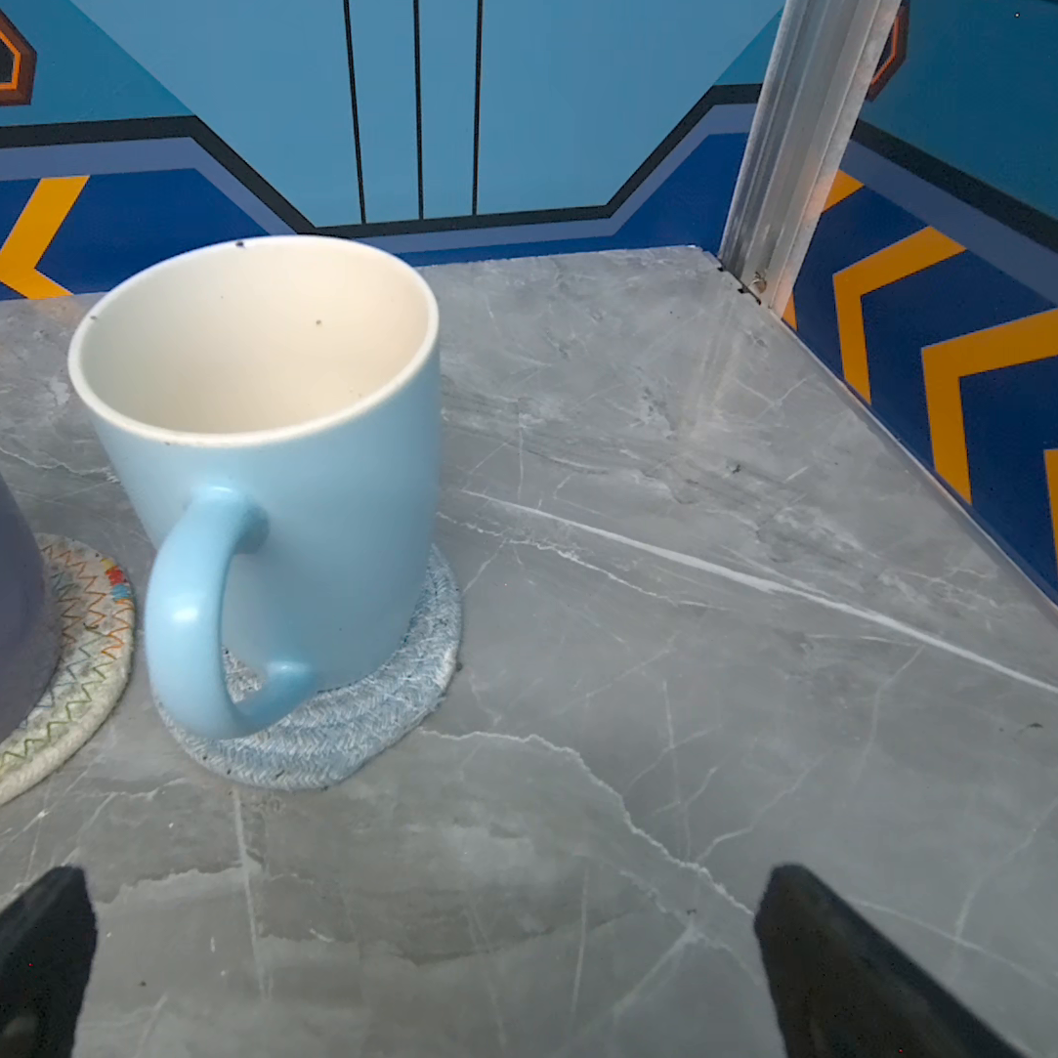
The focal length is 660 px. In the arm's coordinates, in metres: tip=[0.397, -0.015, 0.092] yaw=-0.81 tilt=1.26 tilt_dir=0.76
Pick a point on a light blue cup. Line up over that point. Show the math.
Light blue cup: at (313, 486)
Spot straight below the gripper: (432, 1031)
Offset right in the image ~ -0.023 m
Offset up in the image ~ 0.067 m
Image right, in the arm's axes = (cos(yaw), sin(yaw)) = (cos(-0.81), sin(-0.81)) = (0.689, -0.724)
Image up, in the arm's axes = (-sin(yaw), cos(yaw)) = (0.724, 0.689)
Move = offset right * image right + offset up * image up = -0.023 * (0.689, -0.724) + 0.067 * (0.724, 0.689) = (0.033, 0.063) m
Goal = tip + move = (0.397, -0.015) + (0.033, 0.063) = (0.430, 0.048) m
Length of the move = sqrt(0.033**2 + 0.063**2) = 0.071 m
Already lined up (within 0.02 m)? 0.071 >= 0.02, so no
